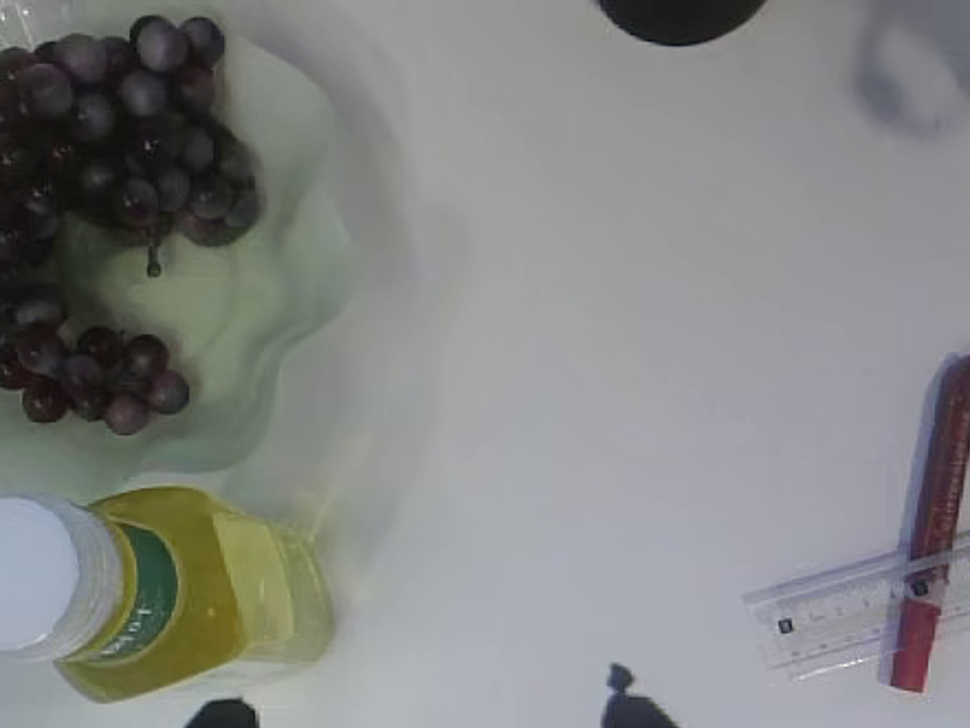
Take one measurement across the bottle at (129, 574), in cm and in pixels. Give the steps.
Physical size ≈ 6.0 cm
Opposite edges: (125, 494), (135, 694)
Size in pixels = √((135 − 125)² + (694 − 494)²) = 200 px
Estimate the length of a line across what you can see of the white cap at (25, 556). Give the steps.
Physical size ≈ 3.8 cm
Opposite edges: (25, 495), (25, 656)
Size in pixels = 656 − 495 = 161 px
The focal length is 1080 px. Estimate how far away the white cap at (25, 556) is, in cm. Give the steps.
Distance from the camera = focal length × physical size ÷ size in pixels = 1080 × 3.8 ÷ 161 = 25.5 cm
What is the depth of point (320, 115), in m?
0.436
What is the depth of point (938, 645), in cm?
41.3
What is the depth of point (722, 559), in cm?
43.0
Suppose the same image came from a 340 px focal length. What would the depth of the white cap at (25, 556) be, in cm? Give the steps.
Distance from the camera = focal length × physical size ÷ size in pixels = 340 × 3.8 ÷ 161 = 8.0 cm
